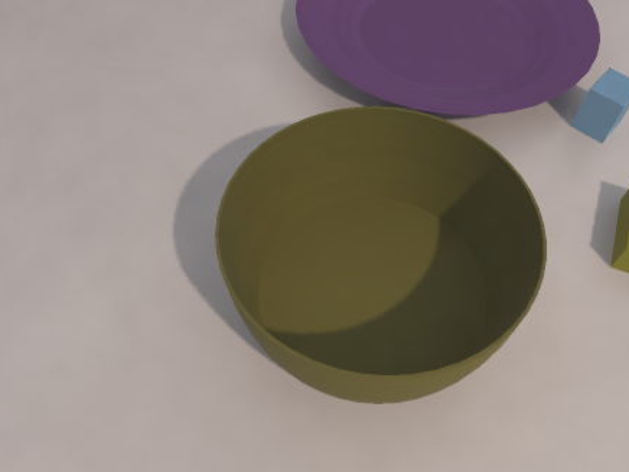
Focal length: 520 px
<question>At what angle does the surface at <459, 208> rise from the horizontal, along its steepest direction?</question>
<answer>75 degrees.</answer>
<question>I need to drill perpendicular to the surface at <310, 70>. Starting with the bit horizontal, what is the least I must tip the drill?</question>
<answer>90 degrees.</answer>
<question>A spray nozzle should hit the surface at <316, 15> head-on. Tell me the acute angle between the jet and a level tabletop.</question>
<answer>65 degrees.</answer>
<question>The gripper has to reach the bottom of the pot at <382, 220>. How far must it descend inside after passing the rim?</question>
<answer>6.0 centimeters.</answer>
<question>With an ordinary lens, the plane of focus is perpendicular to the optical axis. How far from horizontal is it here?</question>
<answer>35 degrees.</answer>
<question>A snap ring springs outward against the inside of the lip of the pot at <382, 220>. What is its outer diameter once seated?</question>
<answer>14.1 centimeters.</answer>
